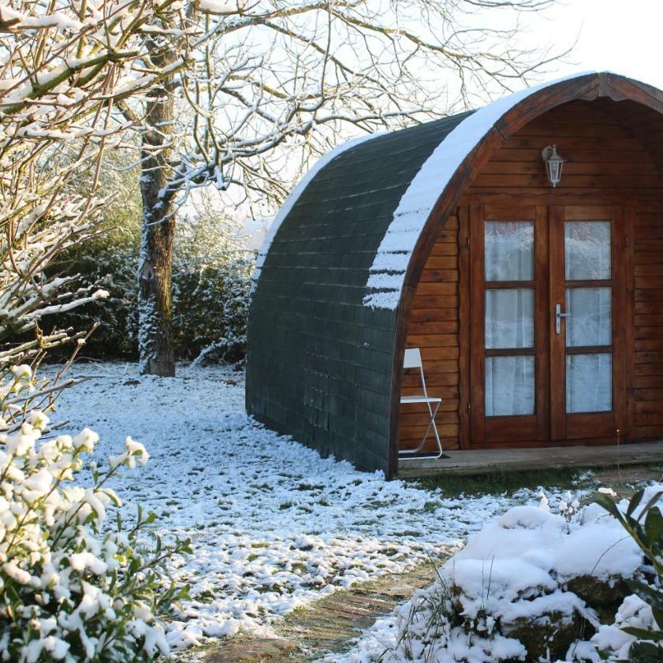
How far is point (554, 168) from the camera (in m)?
8.30
